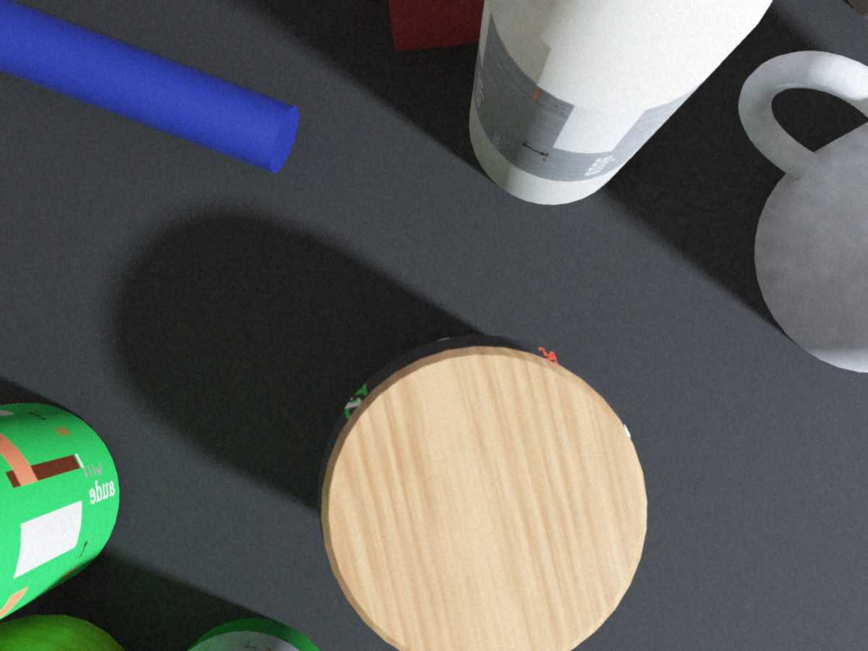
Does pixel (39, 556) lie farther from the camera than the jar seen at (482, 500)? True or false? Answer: True
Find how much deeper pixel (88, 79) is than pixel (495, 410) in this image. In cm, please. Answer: 9.1
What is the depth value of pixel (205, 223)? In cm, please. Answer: 31.0
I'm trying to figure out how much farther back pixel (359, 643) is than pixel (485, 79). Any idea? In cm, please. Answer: 7.0
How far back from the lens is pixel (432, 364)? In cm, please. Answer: 19.8
